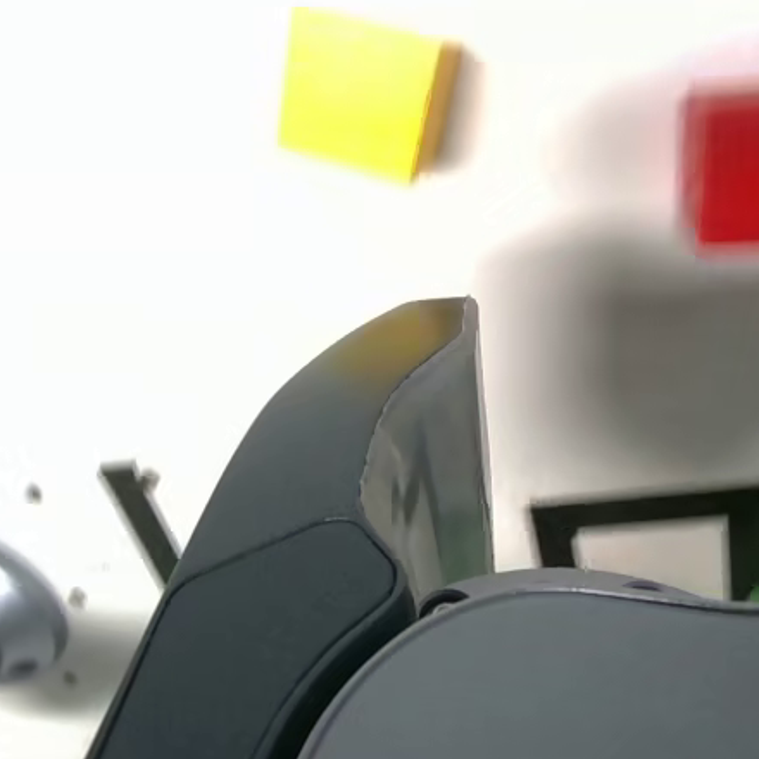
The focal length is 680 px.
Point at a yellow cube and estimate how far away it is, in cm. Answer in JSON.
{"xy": [366, 94], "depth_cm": 18.1}
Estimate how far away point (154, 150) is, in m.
0.236
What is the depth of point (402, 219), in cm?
23.6
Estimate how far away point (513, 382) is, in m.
0.259
